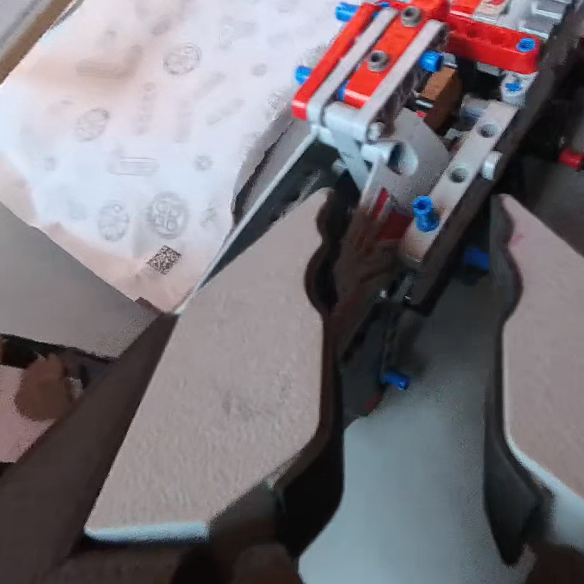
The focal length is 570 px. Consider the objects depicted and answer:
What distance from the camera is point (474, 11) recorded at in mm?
147

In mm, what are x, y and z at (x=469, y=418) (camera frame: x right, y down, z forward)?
(61, 41, 184)

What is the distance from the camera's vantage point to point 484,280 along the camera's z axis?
198 mm

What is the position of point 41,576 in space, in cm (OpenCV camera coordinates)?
(-2.4, 2.9, 6.8)

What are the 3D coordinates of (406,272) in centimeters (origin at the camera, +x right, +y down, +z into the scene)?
(3.1, -0.6, 14.6)

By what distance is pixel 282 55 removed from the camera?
0.262m

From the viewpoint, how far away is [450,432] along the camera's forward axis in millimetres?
186

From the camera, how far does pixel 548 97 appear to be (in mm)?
163

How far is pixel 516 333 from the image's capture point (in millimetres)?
85

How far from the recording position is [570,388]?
2.93 inches

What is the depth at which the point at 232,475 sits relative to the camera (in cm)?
7.4

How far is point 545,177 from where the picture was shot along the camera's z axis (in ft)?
0.654
